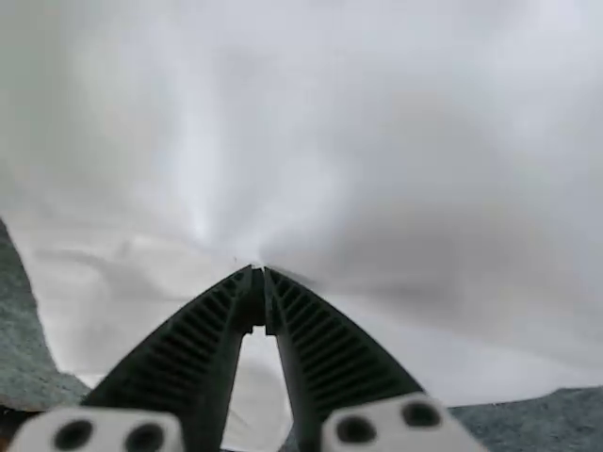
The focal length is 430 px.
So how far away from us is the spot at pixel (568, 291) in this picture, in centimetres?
about 12.4 centimetres
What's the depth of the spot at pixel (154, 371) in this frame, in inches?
about 3.5 inches
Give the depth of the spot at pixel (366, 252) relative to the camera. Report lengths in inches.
about 4.9 inches
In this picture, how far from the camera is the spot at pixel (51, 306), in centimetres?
about 16.3 centimetres
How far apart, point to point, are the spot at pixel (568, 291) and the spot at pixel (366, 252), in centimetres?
about 5.9 centimetres
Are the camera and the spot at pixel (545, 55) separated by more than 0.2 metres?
no
